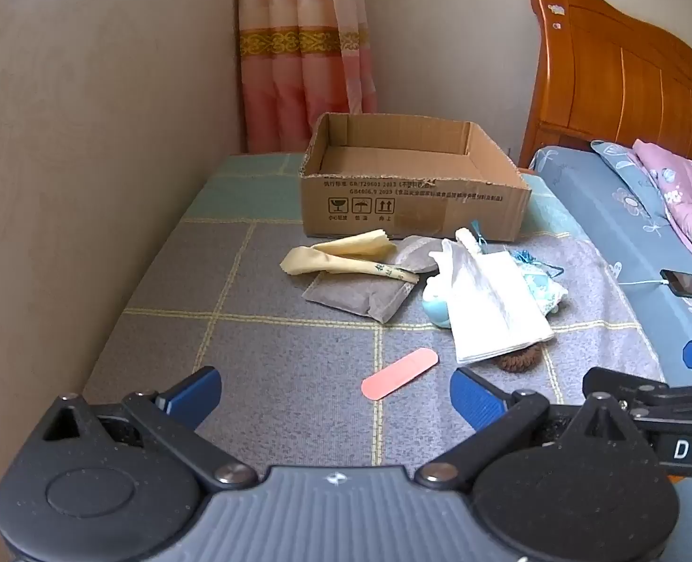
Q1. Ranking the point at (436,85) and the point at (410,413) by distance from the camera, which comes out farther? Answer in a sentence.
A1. The point at (436,85) is more distant.

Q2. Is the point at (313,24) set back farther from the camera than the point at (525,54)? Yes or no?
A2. no

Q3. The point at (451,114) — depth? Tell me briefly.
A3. About 112.8 centimeters from the camera.

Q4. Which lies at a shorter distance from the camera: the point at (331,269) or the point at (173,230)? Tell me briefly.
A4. Closer: the point at (331,269)

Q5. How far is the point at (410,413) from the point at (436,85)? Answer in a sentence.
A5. I get 116.1 centimeters.

